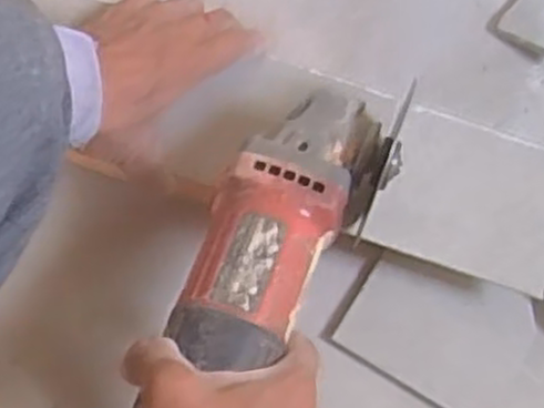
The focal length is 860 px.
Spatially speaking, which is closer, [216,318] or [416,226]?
[216,318]

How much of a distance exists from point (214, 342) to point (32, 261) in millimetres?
217

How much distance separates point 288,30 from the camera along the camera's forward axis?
631 millimetres

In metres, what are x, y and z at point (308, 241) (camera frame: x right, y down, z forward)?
(0.019, 0.019, 0.442)

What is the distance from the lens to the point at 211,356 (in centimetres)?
40.6

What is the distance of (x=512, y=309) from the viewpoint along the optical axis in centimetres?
55.9

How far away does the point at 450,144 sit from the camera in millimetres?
537

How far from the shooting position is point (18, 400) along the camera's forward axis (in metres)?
0.558

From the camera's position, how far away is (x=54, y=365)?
564 mm

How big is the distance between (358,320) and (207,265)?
0.531 ft

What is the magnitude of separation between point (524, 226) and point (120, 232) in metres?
0.265

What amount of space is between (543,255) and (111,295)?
0.919ft

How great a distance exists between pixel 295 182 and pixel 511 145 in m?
0.171

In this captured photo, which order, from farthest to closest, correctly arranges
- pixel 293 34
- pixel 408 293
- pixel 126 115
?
pixel 293 34 > pixel 408 293 > pixel 126 115

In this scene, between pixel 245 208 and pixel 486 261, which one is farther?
pixel 486 261

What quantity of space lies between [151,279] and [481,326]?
22.1 cm

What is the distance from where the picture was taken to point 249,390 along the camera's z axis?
0.391 meters

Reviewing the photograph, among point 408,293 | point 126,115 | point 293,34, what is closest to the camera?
point 126,115

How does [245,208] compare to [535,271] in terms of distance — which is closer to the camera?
[245,208]

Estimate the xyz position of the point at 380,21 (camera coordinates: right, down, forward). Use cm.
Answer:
(8.0, -13.4, 63.0)

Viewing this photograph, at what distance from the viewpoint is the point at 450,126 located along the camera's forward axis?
53.9 cm

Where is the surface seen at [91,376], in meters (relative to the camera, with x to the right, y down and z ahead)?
(-0.117, 0.112, 0.564)

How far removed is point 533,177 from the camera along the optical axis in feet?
1.748
